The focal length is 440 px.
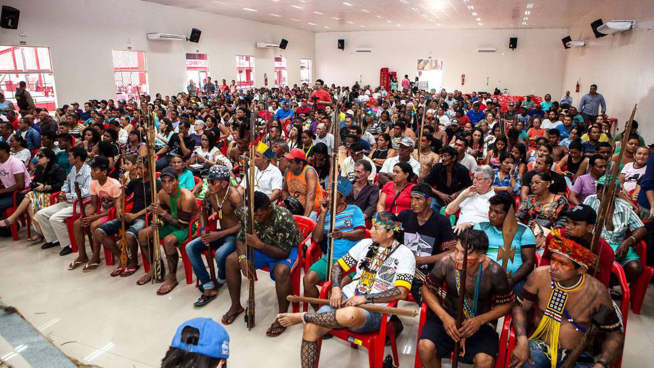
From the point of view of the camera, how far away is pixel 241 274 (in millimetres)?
3520

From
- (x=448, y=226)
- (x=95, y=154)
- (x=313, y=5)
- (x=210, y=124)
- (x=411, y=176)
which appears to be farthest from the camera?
(x=313, y=5)

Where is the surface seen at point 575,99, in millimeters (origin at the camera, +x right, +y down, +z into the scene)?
(9013, -3075, 15914)

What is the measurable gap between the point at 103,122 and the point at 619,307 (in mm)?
8222

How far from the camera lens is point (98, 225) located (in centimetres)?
425

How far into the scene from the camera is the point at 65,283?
13.1ft

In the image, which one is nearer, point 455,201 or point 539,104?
point 455,201

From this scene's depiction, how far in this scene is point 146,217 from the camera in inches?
163

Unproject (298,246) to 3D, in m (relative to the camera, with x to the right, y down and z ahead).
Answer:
(-0.22, 0.48, 3.38)

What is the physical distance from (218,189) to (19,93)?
922cm

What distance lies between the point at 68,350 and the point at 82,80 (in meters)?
11.6

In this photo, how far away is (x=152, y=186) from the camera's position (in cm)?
384

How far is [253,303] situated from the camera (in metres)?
3.15

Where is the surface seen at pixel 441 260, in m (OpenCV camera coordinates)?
(0.65, 0.43, 2.48)

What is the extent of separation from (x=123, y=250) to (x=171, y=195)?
68 cm

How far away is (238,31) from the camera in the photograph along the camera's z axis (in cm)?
1855

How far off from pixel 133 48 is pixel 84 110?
2865 millimetres

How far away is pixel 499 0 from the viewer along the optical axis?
1248 centimetres

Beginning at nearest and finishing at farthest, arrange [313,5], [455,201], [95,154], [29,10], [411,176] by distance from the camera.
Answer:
[455,201], [411,176], [95,154], [29,10], [313,5]

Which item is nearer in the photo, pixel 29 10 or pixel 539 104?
pixel 29 10

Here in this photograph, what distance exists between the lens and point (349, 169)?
16.9ft

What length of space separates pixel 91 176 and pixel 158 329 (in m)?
2.10

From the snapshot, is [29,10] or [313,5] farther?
[313,5]
